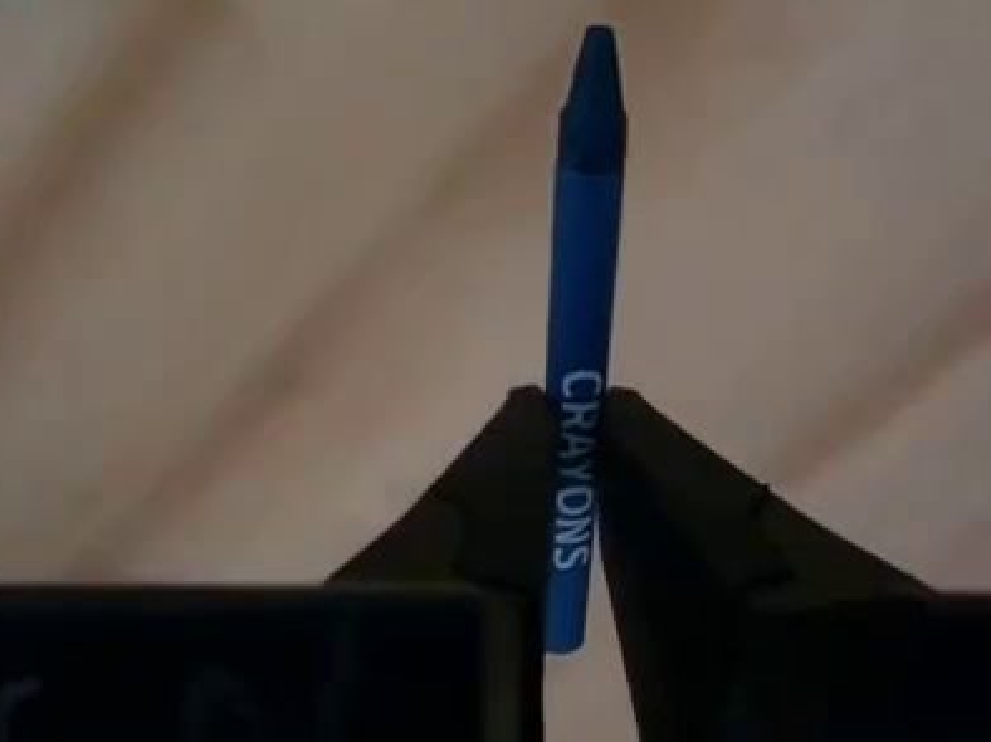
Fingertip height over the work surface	112 mm
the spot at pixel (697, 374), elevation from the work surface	0 mm
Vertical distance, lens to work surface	211 mm
